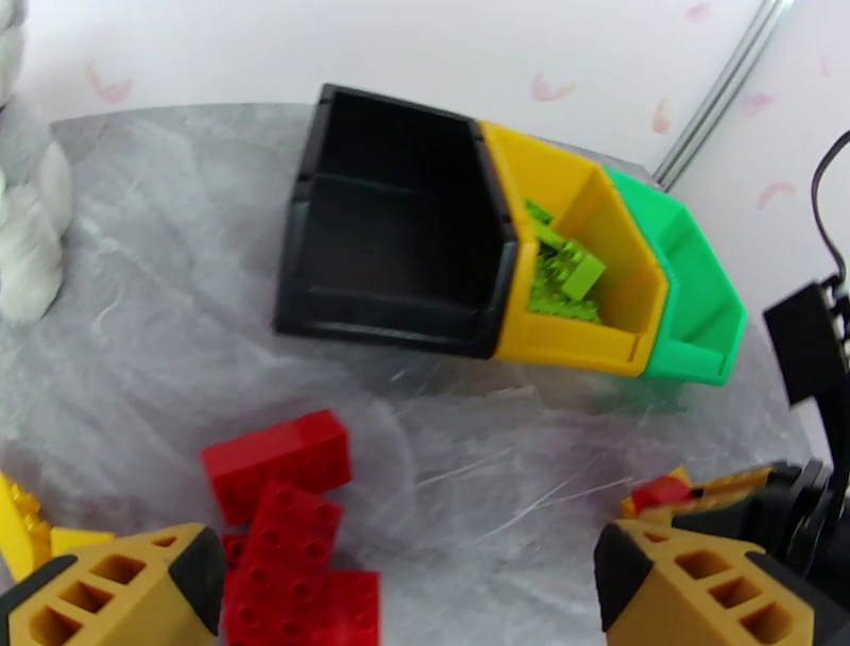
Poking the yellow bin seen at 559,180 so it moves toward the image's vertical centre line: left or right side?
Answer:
right
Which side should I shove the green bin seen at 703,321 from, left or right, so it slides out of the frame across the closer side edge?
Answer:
left
